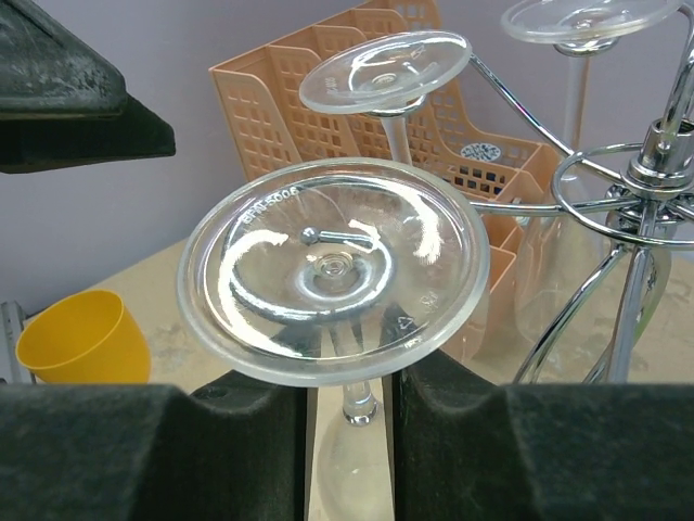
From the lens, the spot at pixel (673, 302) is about 48.3cm away.
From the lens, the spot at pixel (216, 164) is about 71.8cm away.
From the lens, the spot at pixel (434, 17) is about 59.1cm away.
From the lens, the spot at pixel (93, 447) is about 3.2cm away.
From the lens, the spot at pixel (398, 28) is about 55.2cm away.
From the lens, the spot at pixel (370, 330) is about 8.5cm away.
